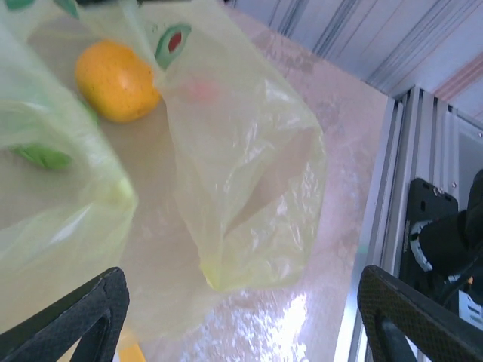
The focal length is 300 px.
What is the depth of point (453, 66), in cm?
47.7
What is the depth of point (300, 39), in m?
0.53
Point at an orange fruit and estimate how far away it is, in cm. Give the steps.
Location: (113, 78)
Edges: (84, 50), (147, 113)
Span in pixels = √((147 − 84)² + (113 − 50)²) = 89 px
True span ≈ 7.8 cm
Distance = focal length × true span / span in pixels = 300 × 7.8 / 89 = 26.3 cm
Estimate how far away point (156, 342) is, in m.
0.23
